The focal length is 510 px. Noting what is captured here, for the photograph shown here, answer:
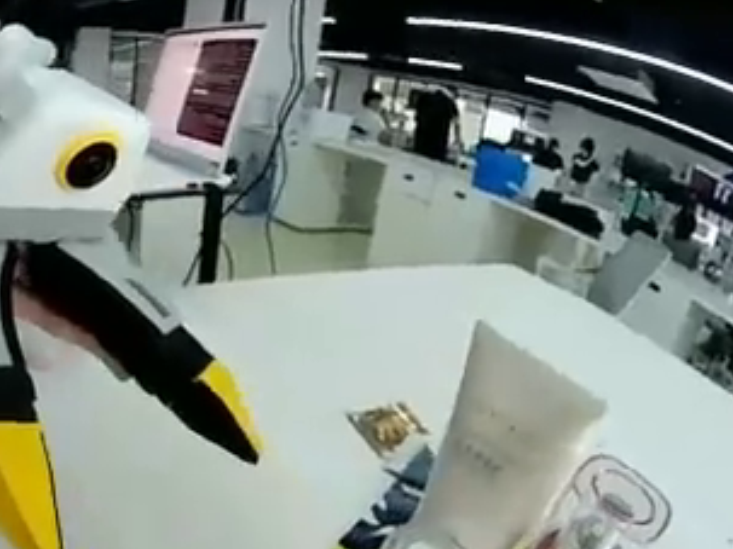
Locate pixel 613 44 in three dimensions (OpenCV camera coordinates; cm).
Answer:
(248.5, -234.3, 423.8)

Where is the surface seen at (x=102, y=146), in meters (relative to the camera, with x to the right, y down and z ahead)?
(-0.094, -0.053, 0.171)

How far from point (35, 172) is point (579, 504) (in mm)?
224

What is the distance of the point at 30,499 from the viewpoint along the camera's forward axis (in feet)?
0.34

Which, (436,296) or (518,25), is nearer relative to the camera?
(436,296)

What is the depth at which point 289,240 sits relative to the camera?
370.0 centimetres

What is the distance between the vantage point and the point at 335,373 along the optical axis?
1.696 feet

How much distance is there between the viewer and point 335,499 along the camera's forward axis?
0.34 m

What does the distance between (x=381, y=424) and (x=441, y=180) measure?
256.4cm

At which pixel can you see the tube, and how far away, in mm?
[509, 446], 179 mm

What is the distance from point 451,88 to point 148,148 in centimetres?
529.2

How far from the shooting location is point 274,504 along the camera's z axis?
0.32 m

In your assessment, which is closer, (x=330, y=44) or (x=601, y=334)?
(x=601, y=334)

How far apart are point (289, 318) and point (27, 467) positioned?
0.52 meters

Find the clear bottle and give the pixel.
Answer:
(581, 540)

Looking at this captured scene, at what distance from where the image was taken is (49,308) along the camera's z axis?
19.5cm

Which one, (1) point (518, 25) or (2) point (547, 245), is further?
(1) point (518, 25)

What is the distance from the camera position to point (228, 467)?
0.34 metres

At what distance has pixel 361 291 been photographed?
773 mm
